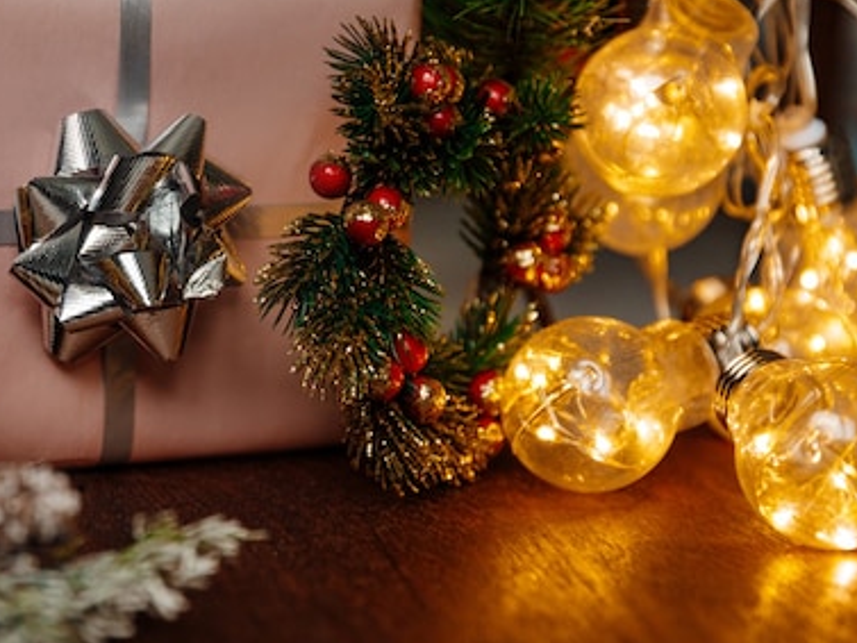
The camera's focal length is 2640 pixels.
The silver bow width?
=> Approx. 7.0 centimeters.
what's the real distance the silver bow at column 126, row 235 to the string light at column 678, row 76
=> Approx. 15.2 centimeters.
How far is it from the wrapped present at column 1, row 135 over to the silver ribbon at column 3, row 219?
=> Approx. 2.2 centimeters.
